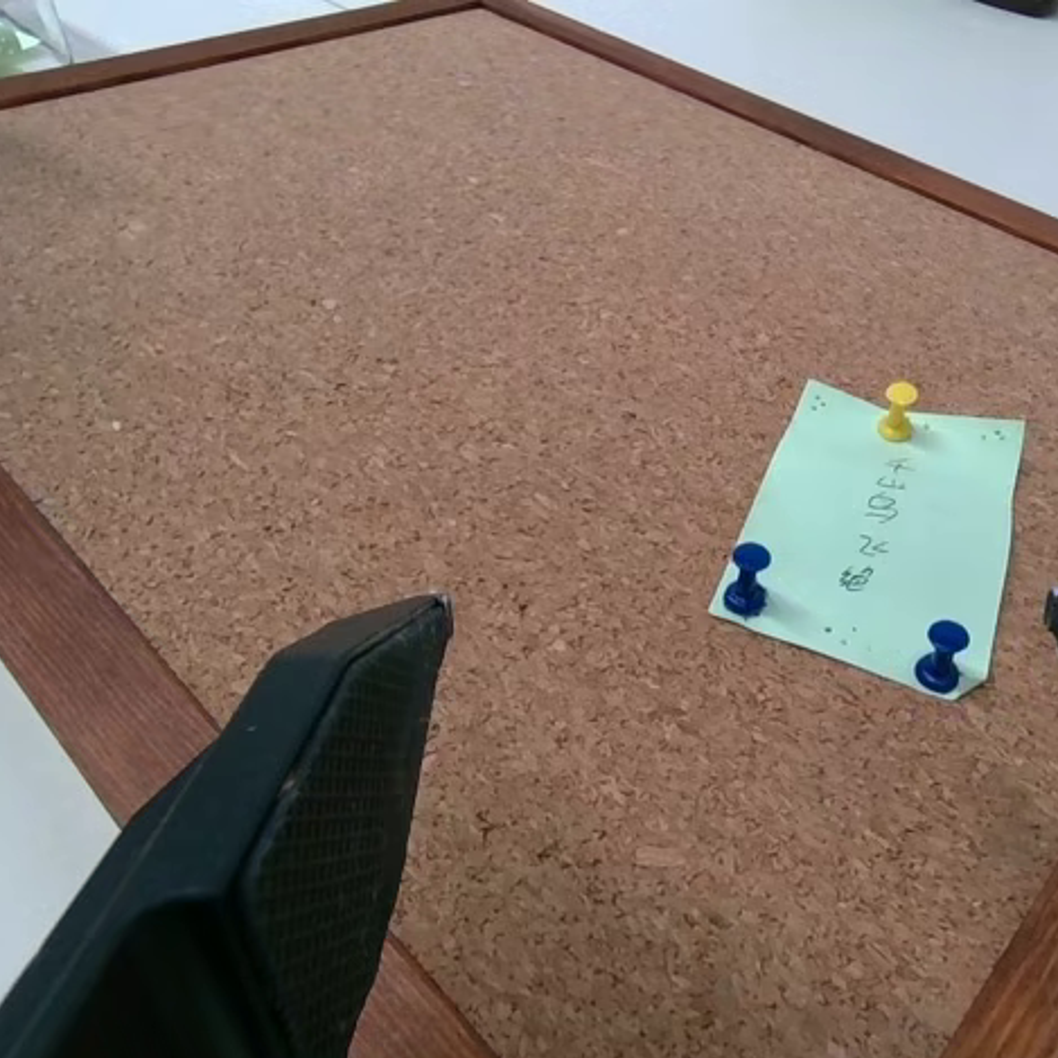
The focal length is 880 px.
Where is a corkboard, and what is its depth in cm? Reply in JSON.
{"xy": [404, 341], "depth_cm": 23.1}
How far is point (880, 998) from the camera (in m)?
0.129
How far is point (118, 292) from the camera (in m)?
0.236
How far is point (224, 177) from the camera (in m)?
0.285
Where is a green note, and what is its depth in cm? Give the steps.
Pixel: (878, 544)
Endpoints: (760, 481), (1007, 569)
Size in pixels = √((1007 - 760)² + (569 - 481)²) = 262 px
Physical size ≈ 5.7 cm
Depth = focal length × physical size / size in pixels = 880 × 5.7 / 262 = 19.1 cm
